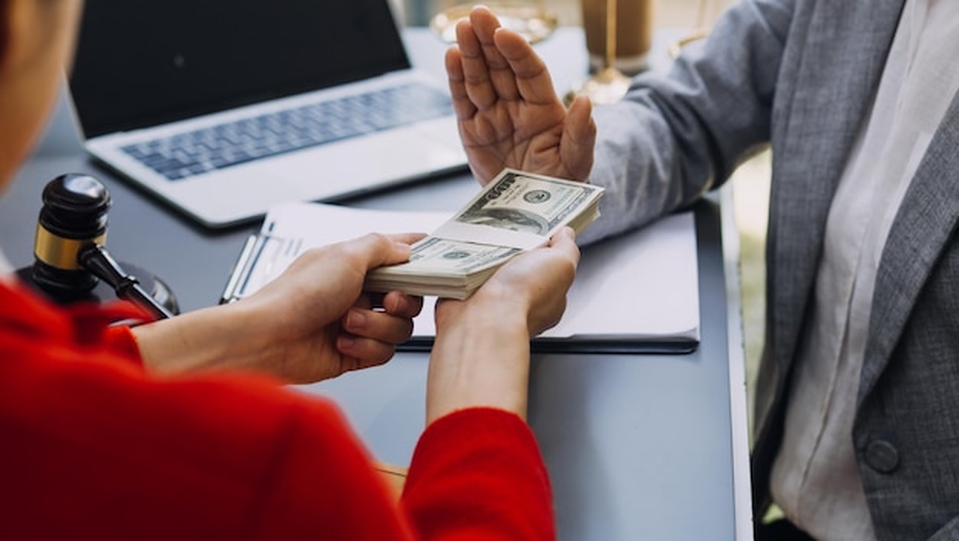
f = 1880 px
**Question:** how far apart the gavel head at x=69, y=233 and the laptop keyboard at x=288, y=131
Measure in m.
**Answer:** From the gavel head at x=69, y=233 to the laptop keyboard at x=288, y=131 it is 0.32 metres.

**Question:** Guess how far the white paper document at x=599, y=295 is from the lens. Measure in m.
**Answer:** The white paper document at x=599, y=295 sits 1.20 metres from the camera.

**Question:** Has the gavel head at x=69, y=233 got more than 1.8 metres of space between it and the camera? Write 1 for yes and 0 for no.
**Answer:** 0

**Question:** From this vantage point, how far off is the laptop keyboard at x=288, y=131? Measure in m.
**Answer:** The distance between the lens and the laptop keyboard at x=288, y=131 is 1.44 metres.

**Question:** quick check: pixel x=51, y=383 or pixel x=313, y=321 closer to cam?
**Answer:** Between pixel x=51, y=383 and pixel x=313, y=321, the one more in the foreground is pixel x=51, y=383.

